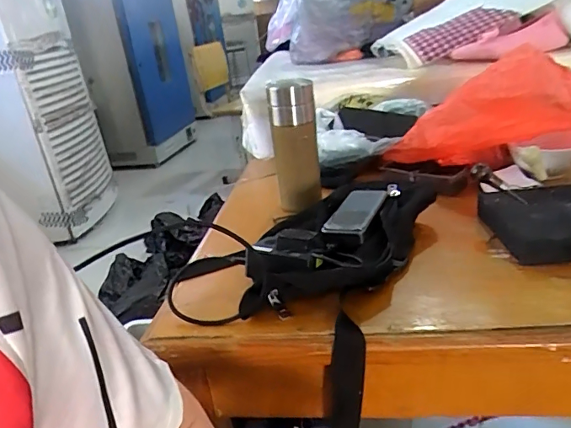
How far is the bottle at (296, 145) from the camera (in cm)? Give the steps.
Endpoints: (288, 79), (302, 209)
Real size ≈ 20.0 cm
Apparent size = √((302 − 288)² + (209 − 79)²) = 131 px
Focal length ≈ 480 px
Distance from the camera = focal length × real size / apparent size = 480 × 20.0 / 131 = 73.3 cm
